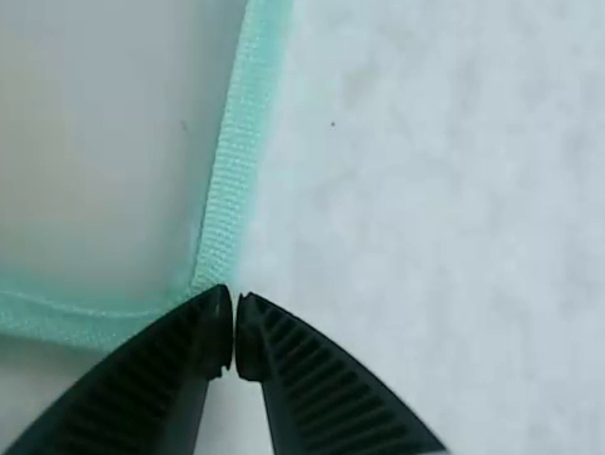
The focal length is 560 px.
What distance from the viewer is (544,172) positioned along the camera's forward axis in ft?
0.585

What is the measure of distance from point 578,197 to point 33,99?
0.165 metres

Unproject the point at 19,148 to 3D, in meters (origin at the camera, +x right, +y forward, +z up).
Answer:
(-0.080, 0.157, 0.022)

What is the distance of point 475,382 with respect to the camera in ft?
0.542

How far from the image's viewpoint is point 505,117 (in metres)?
0.179

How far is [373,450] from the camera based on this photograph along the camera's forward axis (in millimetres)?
86

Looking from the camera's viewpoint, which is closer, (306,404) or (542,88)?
(306,404)

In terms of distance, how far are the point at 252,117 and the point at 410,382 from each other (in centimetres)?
8.7

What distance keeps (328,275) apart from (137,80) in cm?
7.9

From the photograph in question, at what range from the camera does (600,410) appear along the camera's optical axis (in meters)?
0.168

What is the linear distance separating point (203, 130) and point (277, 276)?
47mm

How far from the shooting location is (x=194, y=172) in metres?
0.162

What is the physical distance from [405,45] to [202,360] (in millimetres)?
113

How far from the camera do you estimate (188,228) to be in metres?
0.159

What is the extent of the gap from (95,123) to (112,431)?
9.9cm

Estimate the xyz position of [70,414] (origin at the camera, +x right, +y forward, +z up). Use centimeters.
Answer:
(-3.8, 9.2, -3.1)

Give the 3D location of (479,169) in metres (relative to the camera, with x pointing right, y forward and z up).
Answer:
(0.054, 0.176, 0.018)

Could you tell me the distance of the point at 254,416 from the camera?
0.153m

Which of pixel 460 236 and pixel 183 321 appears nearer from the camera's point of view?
pixel 183 321

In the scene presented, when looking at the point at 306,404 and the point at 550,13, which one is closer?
the point at 306,404

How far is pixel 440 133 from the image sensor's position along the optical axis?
0.175 m
